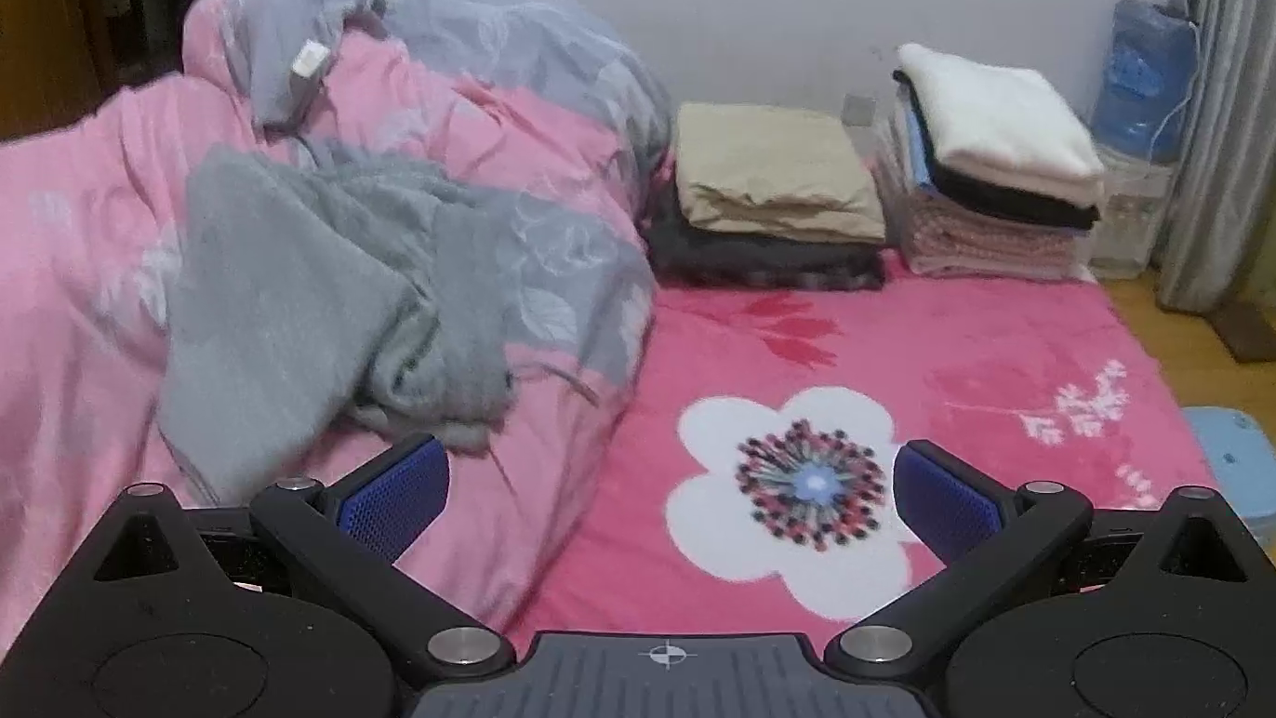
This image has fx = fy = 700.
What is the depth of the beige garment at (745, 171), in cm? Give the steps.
Physical size ≈ 23.1 cm
Edges: (676, 168), (871, 177)
Size in the image = √((871 − 676)² + (177 − 168)²) = 195 px
Depth = focal length × physical size ÷ size in the image = 700 × 23.1 ÷ 195 = 82.9 cm
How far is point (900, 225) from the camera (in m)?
0.843
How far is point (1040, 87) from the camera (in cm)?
80.5
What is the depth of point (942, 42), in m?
1.594
